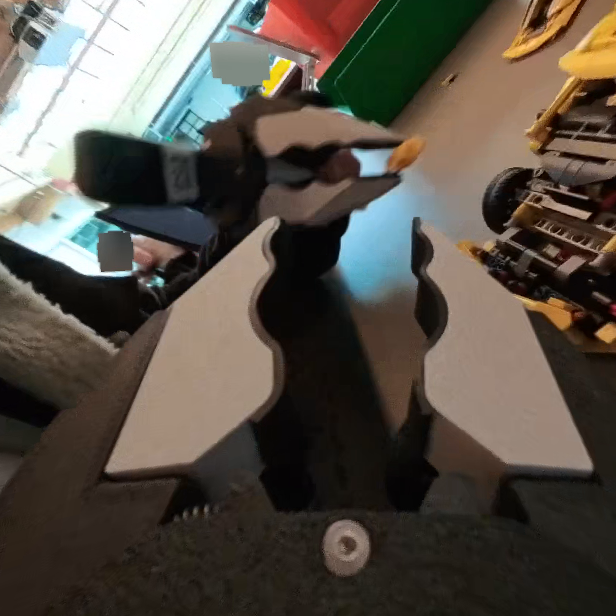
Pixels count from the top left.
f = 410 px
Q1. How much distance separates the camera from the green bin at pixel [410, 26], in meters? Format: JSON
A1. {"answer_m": 0.509}

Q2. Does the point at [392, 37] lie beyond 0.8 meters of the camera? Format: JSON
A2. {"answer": false}

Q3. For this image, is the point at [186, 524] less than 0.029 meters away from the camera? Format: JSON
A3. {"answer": false}

